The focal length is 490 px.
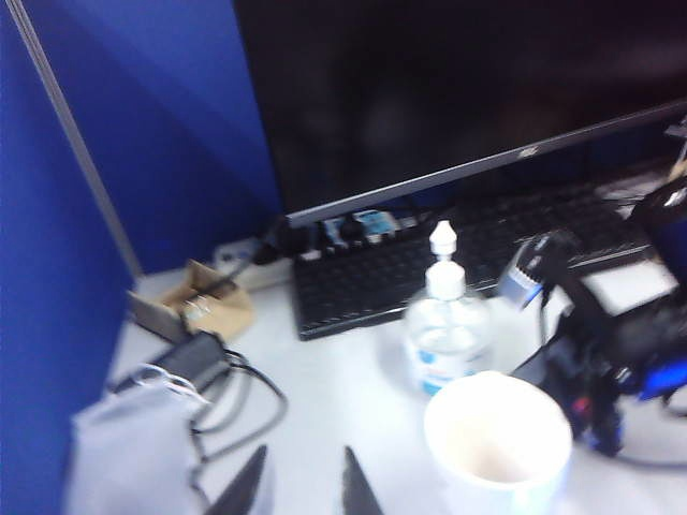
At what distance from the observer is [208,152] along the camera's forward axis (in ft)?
2.221

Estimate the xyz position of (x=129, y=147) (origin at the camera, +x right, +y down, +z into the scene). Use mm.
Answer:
(-296, -148, 650)

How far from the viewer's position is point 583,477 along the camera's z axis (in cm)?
38.9

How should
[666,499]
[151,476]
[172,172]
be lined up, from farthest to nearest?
[172,172]
[151,476]
[666,499]

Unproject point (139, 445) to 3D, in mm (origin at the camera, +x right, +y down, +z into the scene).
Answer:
(-189, 165, 433)

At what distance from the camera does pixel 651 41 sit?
1.952ft

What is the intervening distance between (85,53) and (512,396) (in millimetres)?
598

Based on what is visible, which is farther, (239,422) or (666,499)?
(239,422)

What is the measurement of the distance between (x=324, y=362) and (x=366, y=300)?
87 mm

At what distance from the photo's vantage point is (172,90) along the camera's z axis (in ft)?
2.048

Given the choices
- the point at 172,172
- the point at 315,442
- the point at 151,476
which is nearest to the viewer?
the point at 151,476

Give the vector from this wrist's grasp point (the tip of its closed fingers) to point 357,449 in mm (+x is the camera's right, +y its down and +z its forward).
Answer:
(14, 135, 350)

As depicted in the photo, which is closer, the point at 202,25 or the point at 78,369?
the point at 78,369

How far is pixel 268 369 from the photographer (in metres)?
0.549

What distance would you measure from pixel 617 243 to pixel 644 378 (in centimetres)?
32.6

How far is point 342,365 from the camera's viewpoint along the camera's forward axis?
0.536 metres

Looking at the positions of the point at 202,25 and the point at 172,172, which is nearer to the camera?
the point at 202,25

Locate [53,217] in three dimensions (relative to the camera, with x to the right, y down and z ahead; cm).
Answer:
(-31.8, -4.4, 52.1)

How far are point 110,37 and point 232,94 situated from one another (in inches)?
5.94

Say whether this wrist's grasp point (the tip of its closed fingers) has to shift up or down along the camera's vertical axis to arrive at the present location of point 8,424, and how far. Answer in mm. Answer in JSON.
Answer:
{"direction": "down", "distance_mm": 82}

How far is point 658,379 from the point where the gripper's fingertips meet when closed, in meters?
0.291

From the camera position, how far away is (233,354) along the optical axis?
57.1cm

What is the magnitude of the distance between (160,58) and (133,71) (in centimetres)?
3.7

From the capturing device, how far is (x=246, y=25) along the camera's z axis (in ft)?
1.421

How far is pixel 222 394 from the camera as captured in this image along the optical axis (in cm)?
52.7

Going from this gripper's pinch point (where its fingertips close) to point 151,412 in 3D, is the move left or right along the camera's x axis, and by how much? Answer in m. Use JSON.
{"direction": "left", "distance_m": 0.180}

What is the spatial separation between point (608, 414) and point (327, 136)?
0.356 meters
